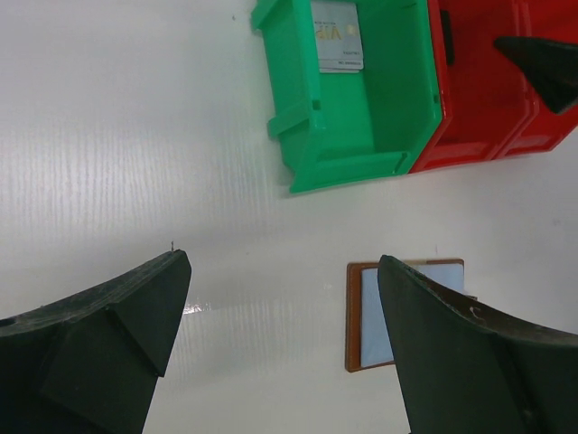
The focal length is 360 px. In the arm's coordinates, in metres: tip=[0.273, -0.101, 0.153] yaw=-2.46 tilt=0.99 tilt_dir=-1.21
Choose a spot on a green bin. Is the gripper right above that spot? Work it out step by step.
Green bin: at (344, 127)
Going straight down, the gripper lands at: (209, 244)
Gap right in the image ~ 0.124 m
Gap up in the image ~ 0.108 m
Image right, in the arm's axes = (cos(yaw), sin(yaw)) = (cos(-2.46), sin(-2.46)) = (-0.777, -0.630)
Image up, in the arm's axes = (-sin(yaw), cos(yaw)) = (0.630, -0.777)
Move = gap right * image right + gap up * image up = 0.124 * (-0.777, -0.630) + 0.108 * (0.630, -0.777) = (-0.028, -0.162) m
New position = tip + move = (0.273, -0.101) + (-0.028, -0.162) = (0.245, -0.263) m
Distance to move = sqrt((-0.028)**2 + (-0.162)**2) = 0.164 m
Lined up (within 0.02 m)? 0.164 >= 0.02, so no
